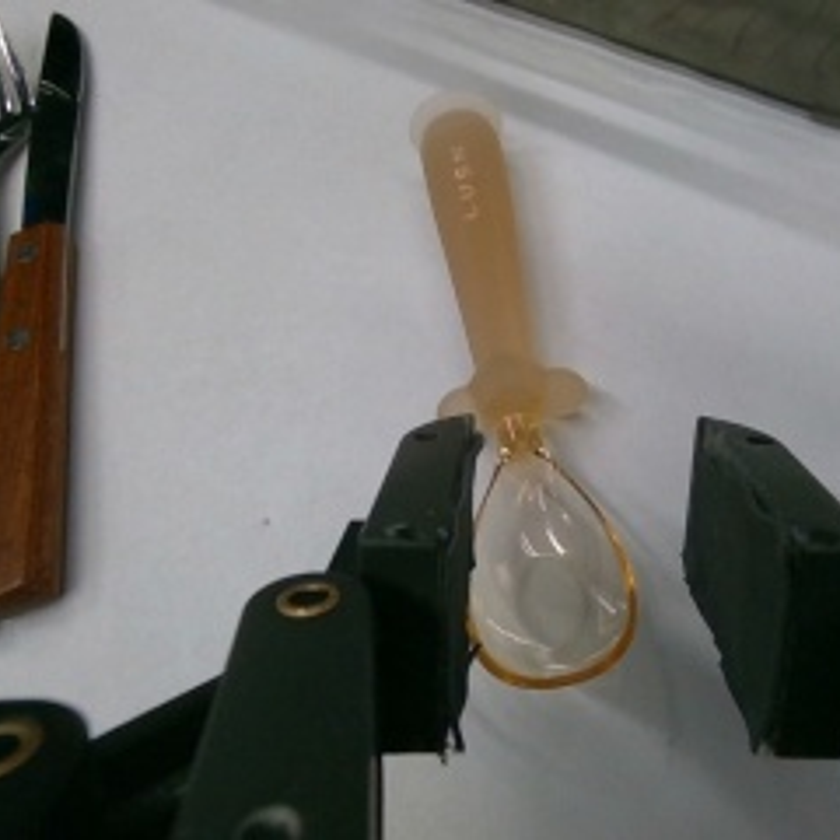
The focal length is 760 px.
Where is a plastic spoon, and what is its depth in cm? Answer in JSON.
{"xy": [551, 579], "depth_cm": 12.8}
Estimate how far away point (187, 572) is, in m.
0.142
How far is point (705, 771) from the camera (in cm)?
11.1
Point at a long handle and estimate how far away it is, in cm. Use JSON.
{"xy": [15, 544], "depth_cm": 14.1}
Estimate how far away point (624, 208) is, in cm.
16.5
